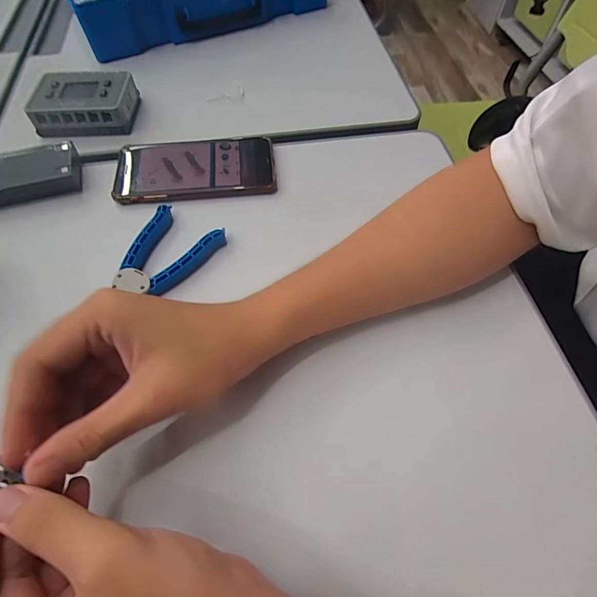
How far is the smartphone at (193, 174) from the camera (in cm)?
38.4
